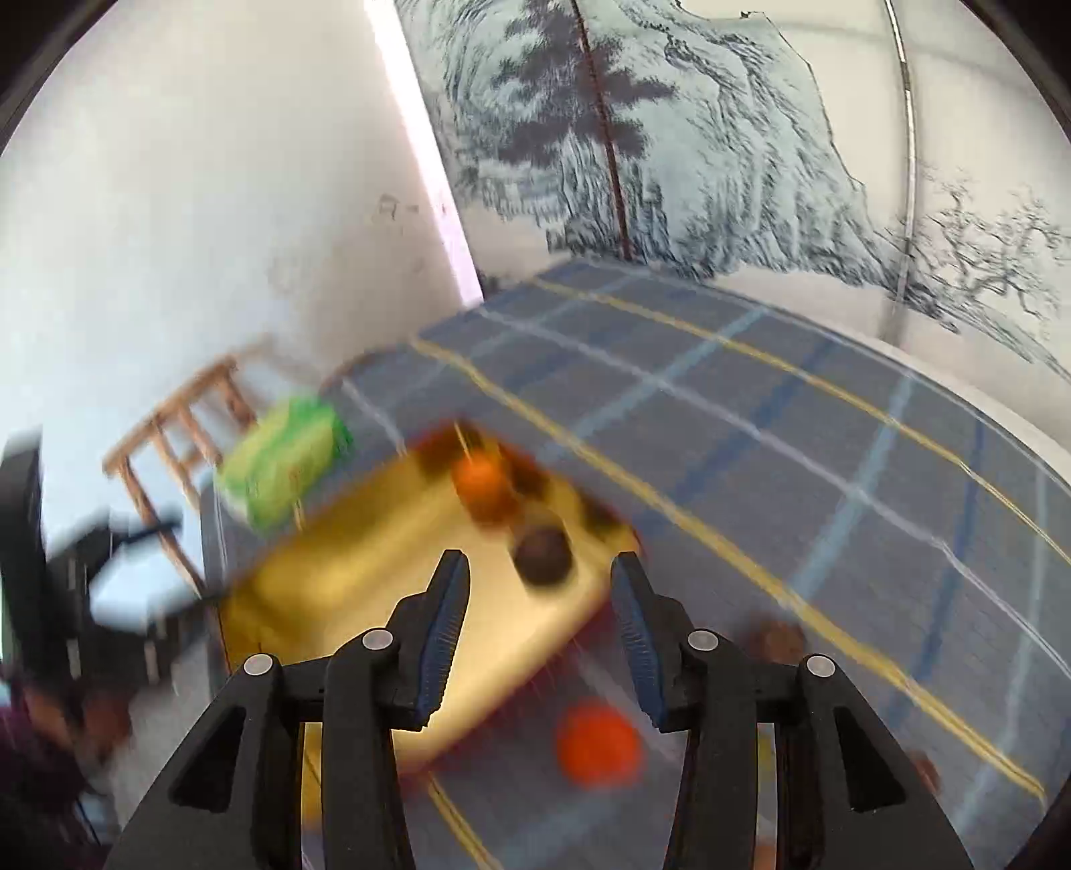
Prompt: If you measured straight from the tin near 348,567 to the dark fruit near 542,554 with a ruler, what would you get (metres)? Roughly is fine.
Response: 0.15 m

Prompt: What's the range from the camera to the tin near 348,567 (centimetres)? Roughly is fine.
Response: 28 cm

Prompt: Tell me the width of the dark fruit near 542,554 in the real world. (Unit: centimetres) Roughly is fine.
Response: 4 cm

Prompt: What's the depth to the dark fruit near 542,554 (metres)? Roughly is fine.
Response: 0.23 m

